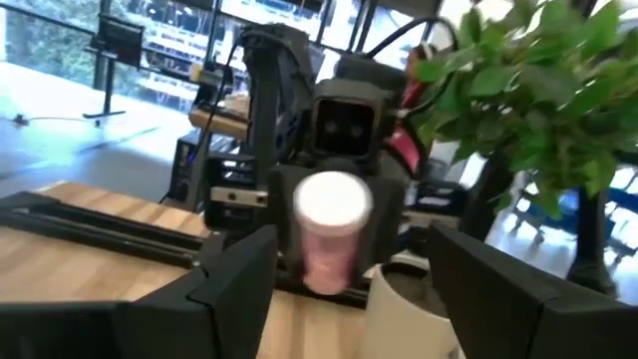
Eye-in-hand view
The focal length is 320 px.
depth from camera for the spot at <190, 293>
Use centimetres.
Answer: 6.1 cm.
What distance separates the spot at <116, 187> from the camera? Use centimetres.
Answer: 238.7 cm.
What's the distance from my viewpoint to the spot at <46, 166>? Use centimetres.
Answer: 238.5 cm.
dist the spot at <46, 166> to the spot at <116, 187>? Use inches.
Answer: 21.6 in.
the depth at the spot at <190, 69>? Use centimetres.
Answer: 360.8 cm.
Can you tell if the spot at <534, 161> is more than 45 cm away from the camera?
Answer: No.
